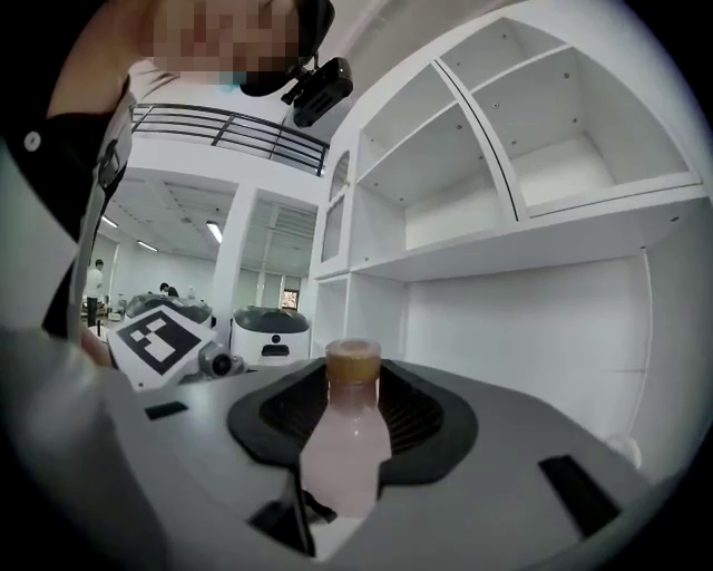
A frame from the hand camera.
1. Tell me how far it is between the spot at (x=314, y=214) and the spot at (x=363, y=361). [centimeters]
around 247.3cm
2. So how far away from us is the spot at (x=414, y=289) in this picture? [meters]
around 0.604m
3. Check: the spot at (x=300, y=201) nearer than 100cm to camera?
no
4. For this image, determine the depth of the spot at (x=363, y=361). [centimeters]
around 9.4cm
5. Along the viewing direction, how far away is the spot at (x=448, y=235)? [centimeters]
around 49.6cm
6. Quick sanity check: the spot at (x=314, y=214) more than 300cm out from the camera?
no
